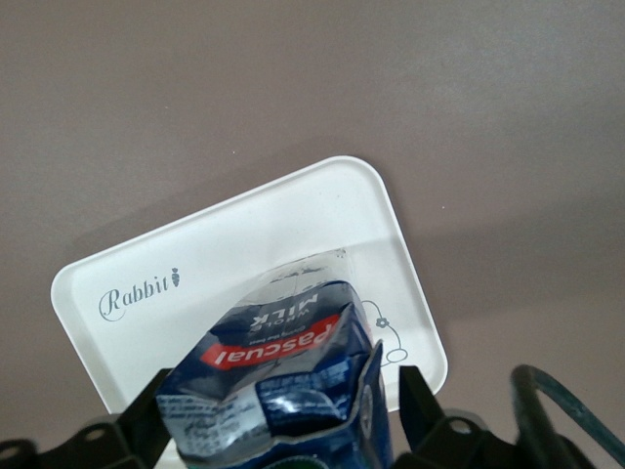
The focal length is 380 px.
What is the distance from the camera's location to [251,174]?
0.31 metres

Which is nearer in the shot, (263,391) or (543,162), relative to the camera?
(263,391)

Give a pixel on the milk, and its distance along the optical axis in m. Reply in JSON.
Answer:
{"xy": [274, 362], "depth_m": 0.124}

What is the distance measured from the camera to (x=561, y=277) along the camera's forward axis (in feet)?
1.00

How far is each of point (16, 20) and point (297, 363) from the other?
14.46 inches

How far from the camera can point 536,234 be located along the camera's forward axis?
300mm

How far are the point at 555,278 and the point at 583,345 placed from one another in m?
0.06

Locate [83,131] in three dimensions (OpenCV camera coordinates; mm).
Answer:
(-195, -88, 315)

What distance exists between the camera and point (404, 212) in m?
0.31

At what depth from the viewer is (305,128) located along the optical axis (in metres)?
0.30

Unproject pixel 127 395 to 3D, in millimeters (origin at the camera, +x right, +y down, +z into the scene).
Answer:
(-176, 149, 351)

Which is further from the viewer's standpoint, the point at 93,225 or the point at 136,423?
the point at 93,225

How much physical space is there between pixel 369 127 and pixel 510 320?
199 mm

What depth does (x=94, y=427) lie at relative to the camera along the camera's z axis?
10.5 centimetres

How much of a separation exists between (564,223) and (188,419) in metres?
0.31

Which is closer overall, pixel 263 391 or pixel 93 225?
pixel 263 391

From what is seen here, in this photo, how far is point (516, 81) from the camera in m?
0.28

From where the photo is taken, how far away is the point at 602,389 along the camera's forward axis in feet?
1.05
